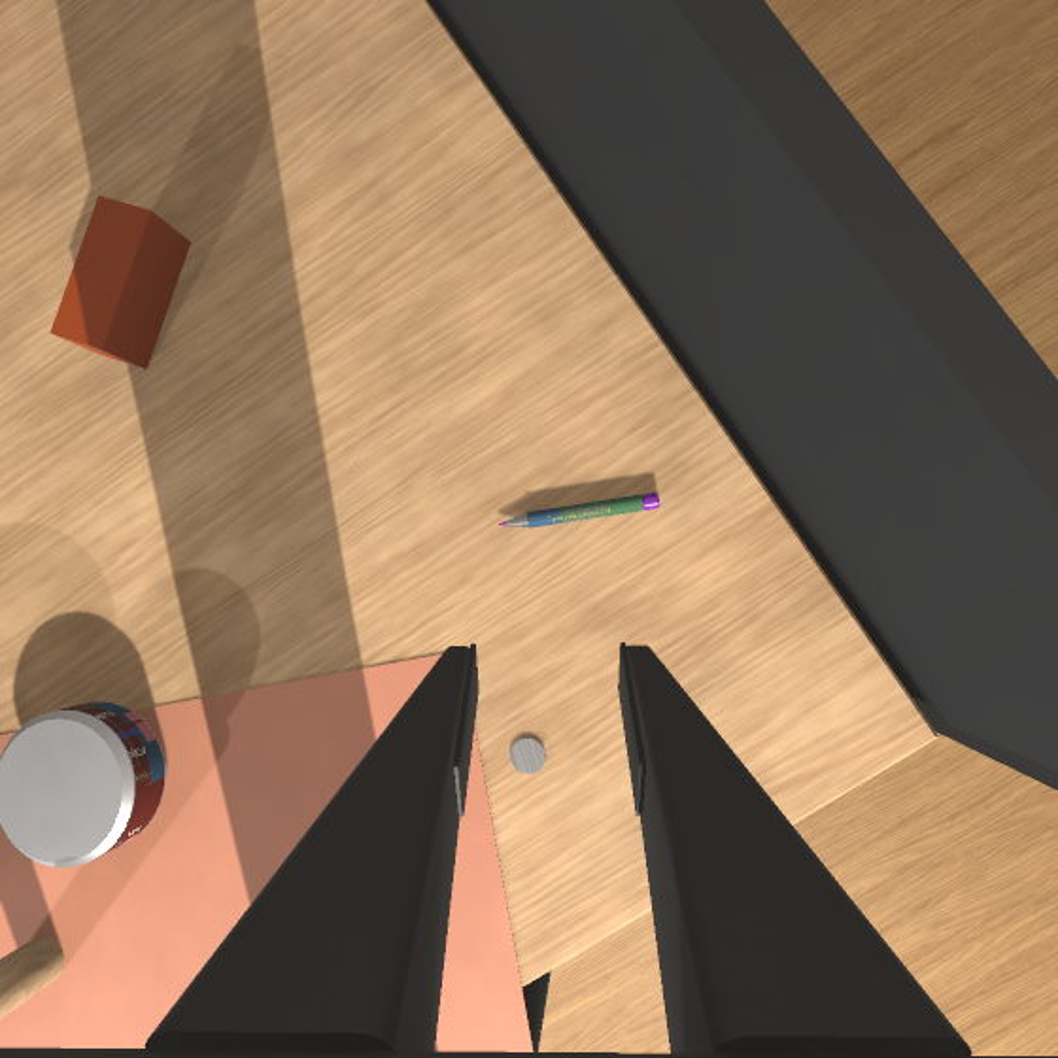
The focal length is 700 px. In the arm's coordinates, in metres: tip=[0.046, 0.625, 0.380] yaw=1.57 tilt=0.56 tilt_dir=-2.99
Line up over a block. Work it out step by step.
Block: pixel (121, 282)
Going straight down, the gripper lands at: (596, 600)
Offset right in the image ≈ -0.264 m
Offset up in the image ≈ 0.181 m
Image right, in the arm's axes = (cos(yaw), sin(yaw)) = (cos(1.57), sin(1.57)) = (0.001, 1.000)
Image up, in the arm's axes = (-sin(yaw), cos(yaw)) = (-1.000, 0.001)
Move = offset right · image right + offset up · image up = -0.264 · (0.001, 1.000) + 0.181 · (-1.000, 0.001) = (-0.181, -0.264) m
New position = tip + move = (0.046, 0.625) + (-0.181, -0.264) = (-0.135, 0.361) m
Length of the move = √((-0.181)² + (-0.264)²) = 0.320 m
Already lined up (within 0.02 m)? 0.320 ≥ 0.02, so no
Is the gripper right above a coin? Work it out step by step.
Coin: pixel (528, 754)
Going straight down, the gripper lands at: (596, 600)
Offset right in the image ≈ -0.039 m
Offset up in the image ≈ -0.085 m
Image right, in the arm's axes = (cos(yaw), sin(yaw)) = (cos(1.57), sin(1.57)) = (0.001, 1.000)
Image up, in the arm's axes = (-sin(yaw), cos(yaw)) = (-1.000, 0.001)
Move = offset right · image right + offset up · image up = -0.039 · (0.001, 1.000) + (-0.085) · (-1.000, 0.001) = (0.085, -0.039) m
New position = tip + move = (0.046, 0.625) + (0.085, -0.039) = (0.131, 0.586) m
Length of the move = √(0.085² + (-0.039)²) = 0.094 m
Lined up (within 0.02 m)? 0.094 ≥ 0.02, so no
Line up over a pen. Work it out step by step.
Pen: pixel (586, 511)
Going straight down, the gripper lands at: (596, 600)
Offset right in the image ≈ -0.005 m
Offset up in the image ≈ 0.049 m
Image right, in the arm's axes = (cos(yaw), sin(yaw)) = (cos(1.57), sin(1.57)) = (0.001, 1.000)
Image up, in the arm's axes = (-sin(yaw), cos(yaw)) = (-1.000, 0.001)
Move = offset right · image right + offset up · image up = -0.005 · (0.001, 1.000) + 0.049 · (-1.000, 0.001) = (-0.049, -0.005) m
New position = tip + move = (0.046, 0.625) + (-0.049, -0.005) = (-0.003, 0.620) m
Length of the move = √((-0.049)² + (-0.005)²) = 0.049 m
Already lined up (within 0.02 m)? 0.049 ≥ 0.02, so no
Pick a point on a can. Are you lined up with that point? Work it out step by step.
Can: pixel (80, 783)
Going straight down, the gripper lands at: (596, 600)
Offset right in the image ≈ -0.280 m
Offset up in the image ≈ -0.097 m
Image right, in the arm's axes = (cos(yaw), sin(yaw)) = (cos(1.57), sin(1.57)) = (0.001, 1.000)
Image up, in the arm's axes = (-sin(yaw), cos(yaw)) = (-1.000, 0.001)
Move = offset right · image right + offset up · image up = -0.280 · (0.001, 1.000) + (-0.097) · (-1.000, 0.001) = (0.097, -0.280) m
New position = tip + move = (0.046, 0.625) + (0.097, -0.280) = (0.143, 0.345) m
Length of the move = √(0.097² + (-0.280)²) = 0.296 m
Lined up (within 0.02 m)? 0.296 ≥ 0.02, so no
